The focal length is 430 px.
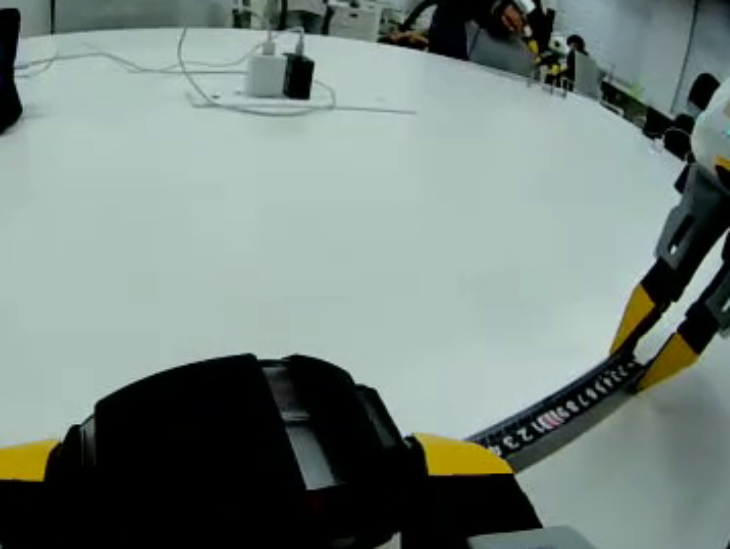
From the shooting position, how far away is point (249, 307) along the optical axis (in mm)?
217

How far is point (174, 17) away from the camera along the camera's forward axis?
90.4 centimetres

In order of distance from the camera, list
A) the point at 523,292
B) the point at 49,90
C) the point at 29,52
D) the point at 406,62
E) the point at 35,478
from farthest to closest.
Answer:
the point at 406,62
the point at 29,52
the point at 49,90
the point at 523,292
the point at 35,478

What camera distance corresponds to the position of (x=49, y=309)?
17.1 centimetres

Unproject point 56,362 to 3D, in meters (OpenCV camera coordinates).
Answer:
(-0.132, 0.042, 0.151)

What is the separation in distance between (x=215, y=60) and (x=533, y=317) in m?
0.617

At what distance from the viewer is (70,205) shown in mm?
237

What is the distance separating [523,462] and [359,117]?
0.436 meters

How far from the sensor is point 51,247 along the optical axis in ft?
0.664

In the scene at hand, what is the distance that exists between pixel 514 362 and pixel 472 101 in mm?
653

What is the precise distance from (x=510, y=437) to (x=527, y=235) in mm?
228

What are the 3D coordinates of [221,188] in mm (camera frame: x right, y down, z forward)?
(-105, -63, 300)

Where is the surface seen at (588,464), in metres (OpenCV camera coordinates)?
(0.125, 0.098, 0.192)

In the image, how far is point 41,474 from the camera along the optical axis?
66 mm

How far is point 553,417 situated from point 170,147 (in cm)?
34.7

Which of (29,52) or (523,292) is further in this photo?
(29,52)

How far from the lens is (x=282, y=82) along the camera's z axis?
0.478 meters

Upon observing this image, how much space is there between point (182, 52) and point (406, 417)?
0.726 m

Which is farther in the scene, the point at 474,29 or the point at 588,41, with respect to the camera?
the point at 588,41

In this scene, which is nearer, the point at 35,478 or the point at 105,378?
the point at 35,478

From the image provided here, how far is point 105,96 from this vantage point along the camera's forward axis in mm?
405

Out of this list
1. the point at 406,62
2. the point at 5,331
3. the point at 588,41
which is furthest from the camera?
the point at 588,41

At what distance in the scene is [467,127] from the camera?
0.594m
